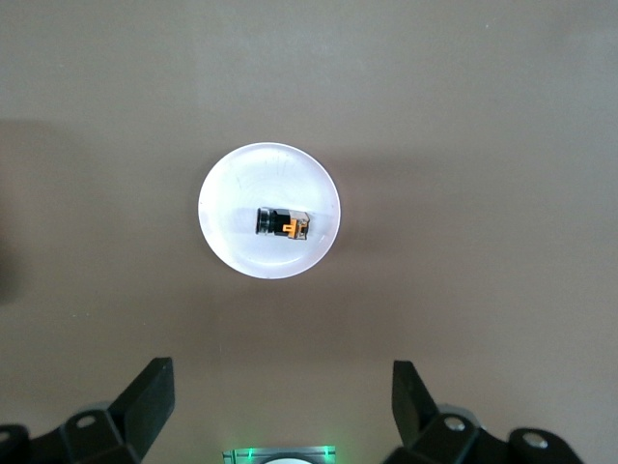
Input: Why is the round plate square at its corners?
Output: It isn't; the plate is round, with no corners.
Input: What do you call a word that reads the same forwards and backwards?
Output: A palindrome
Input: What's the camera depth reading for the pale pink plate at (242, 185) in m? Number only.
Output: 0.489
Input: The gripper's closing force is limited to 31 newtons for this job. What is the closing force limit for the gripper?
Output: 31 newtons
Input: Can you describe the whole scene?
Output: A round white plate sits on a plain grey-brown surface, holding a small black part with an orange piece and a metallic-looking end. Two black gripper fingers reach in from the bottom corners, and something with a green glow shows at the bottom edge between them. Soft shadows fall across the surface.
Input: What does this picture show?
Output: A small black and orange part lies on a round white plate, with black gripper fingers at the bottom of the view.
